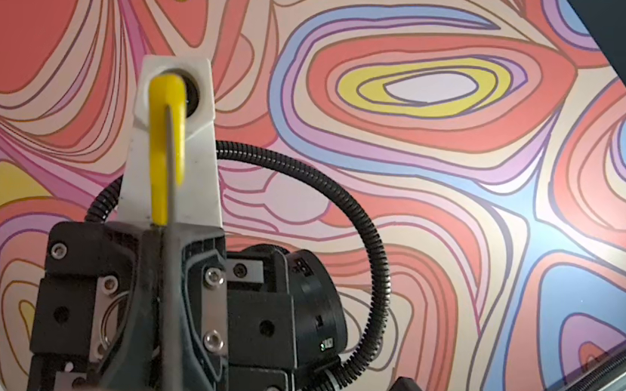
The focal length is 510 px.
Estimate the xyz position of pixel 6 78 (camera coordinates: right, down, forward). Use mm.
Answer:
(-453, -162, 660)

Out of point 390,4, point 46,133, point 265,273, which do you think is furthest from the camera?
point 390,4

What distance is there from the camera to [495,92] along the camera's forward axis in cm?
80.9

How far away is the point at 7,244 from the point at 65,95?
9.08 inches

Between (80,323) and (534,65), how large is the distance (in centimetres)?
76.8

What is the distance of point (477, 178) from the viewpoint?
818mm

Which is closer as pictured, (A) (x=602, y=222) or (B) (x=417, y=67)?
(B) (x=417, y=67)

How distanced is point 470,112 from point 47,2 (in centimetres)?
63.2

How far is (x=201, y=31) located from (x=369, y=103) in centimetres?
26.1

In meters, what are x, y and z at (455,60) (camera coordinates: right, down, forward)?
(0.189, -0.183, 0.793)

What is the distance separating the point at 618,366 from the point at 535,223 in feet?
0.699

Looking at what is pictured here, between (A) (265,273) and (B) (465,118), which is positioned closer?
(A) (265,273)

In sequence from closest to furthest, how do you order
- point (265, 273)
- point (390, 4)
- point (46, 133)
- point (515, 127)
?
point (265, 273)
point (46, 133)
point (390, 4)
point (515, 127)

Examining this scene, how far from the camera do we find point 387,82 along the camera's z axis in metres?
0.778

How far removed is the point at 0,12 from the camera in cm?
64.9

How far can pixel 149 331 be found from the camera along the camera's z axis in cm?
13.5

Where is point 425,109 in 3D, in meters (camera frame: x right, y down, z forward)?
(0.148, -0.118, 0.793)

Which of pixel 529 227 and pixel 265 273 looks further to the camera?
pixel 529 227

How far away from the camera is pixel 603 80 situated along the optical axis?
2.747ft

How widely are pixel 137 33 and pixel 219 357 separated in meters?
0.625

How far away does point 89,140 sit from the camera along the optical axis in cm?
69.5

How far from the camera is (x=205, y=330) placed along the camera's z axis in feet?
0.602

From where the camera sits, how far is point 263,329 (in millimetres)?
210
